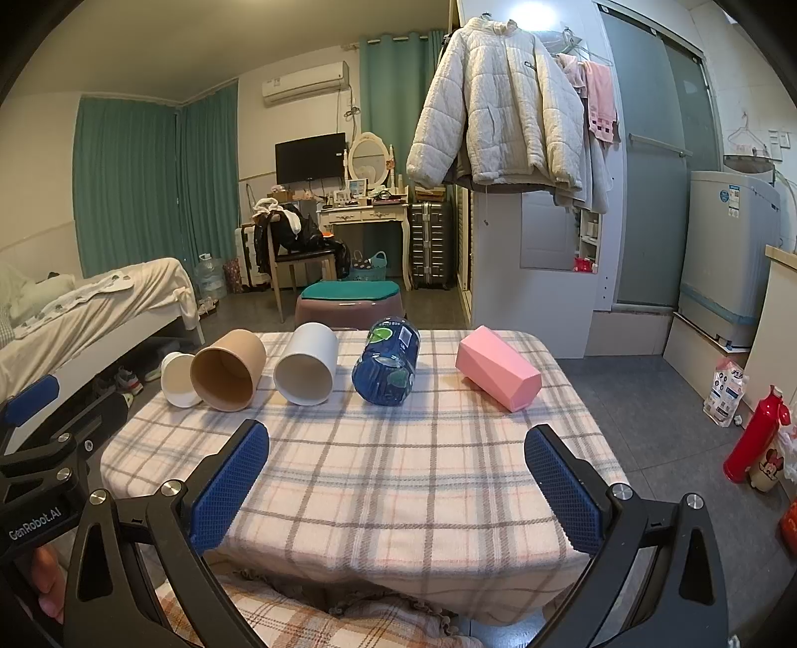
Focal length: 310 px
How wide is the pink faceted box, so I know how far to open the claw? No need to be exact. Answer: 6 centimetres
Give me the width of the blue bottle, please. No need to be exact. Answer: 6 centimetres
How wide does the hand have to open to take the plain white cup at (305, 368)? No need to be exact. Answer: 6 centimetres
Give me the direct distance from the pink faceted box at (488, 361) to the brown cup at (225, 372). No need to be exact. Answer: 35 centimetres
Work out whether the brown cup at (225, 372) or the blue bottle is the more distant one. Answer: the brown cup
